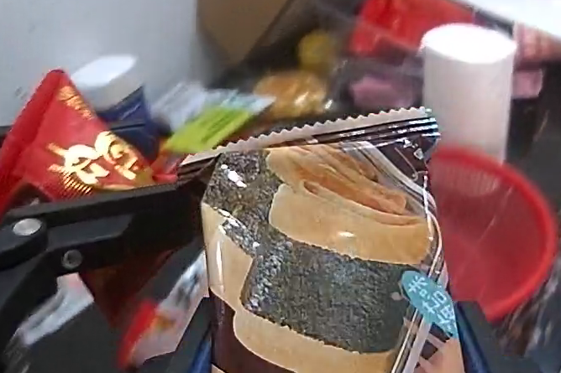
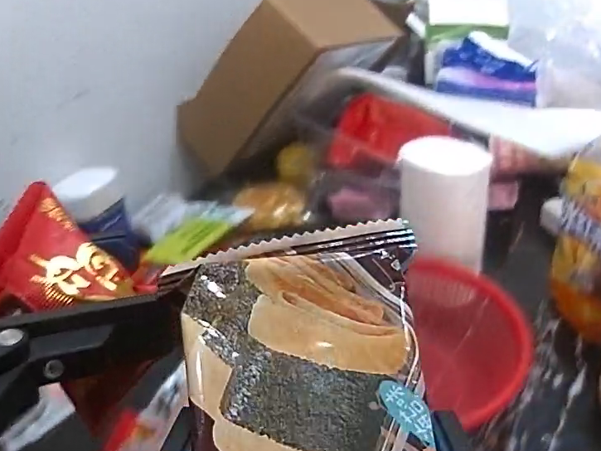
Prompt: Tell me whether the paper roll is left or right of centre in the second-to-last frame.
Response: Right.

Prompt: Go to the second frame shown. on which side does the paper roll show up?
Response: Right.

